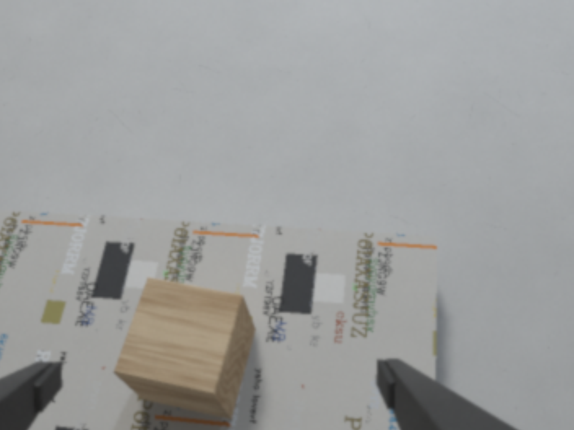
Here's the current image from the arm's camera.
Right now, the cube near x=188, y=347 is 9.7 cm from the gripper tips.
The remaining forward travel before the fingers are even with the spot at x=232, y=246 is 15.8 cm.
